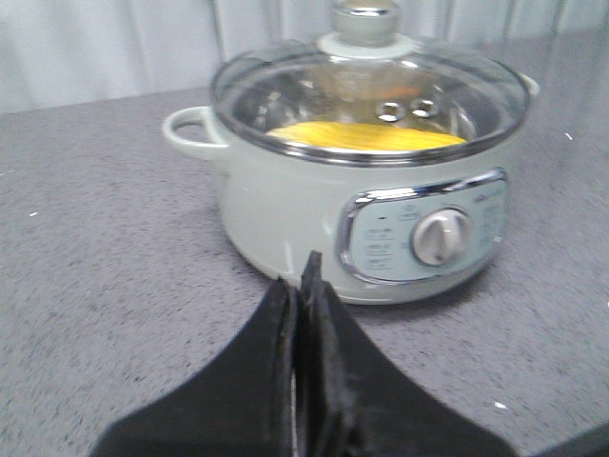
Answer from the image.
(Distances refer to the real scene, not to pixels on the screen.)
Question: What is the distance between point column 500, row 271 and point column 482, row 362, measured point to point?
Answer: 96 mm

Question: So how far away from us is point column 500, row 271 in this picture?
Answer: 384 mm

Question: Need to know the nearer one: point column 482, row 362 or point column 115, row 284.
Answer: Point column 482, row 362

